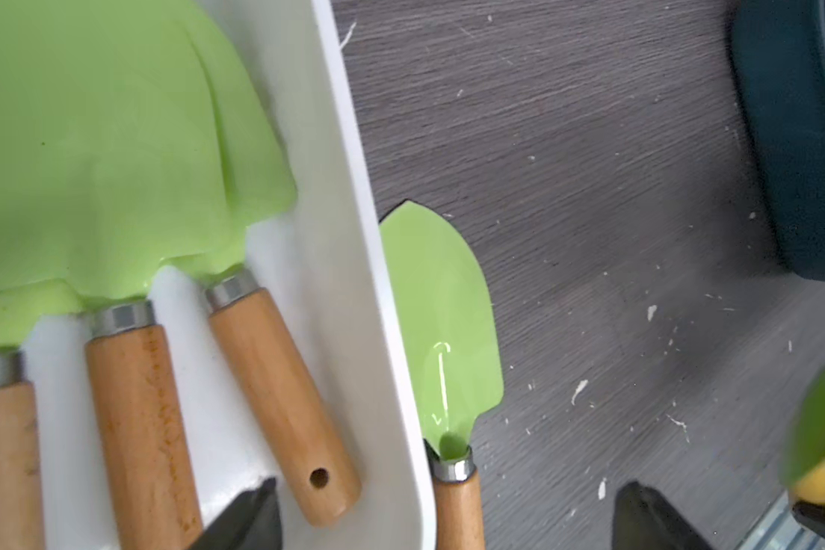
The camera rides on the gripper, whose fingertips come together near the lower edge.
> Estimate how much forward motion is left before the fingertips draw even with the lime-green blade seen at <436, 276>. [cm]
13 centimeters
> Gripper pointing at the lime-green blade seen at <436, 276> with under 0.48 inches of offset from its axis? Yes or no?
no
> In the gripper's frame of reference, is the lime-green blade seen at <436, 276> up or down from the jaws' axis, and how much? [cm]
down: 3 centimeters
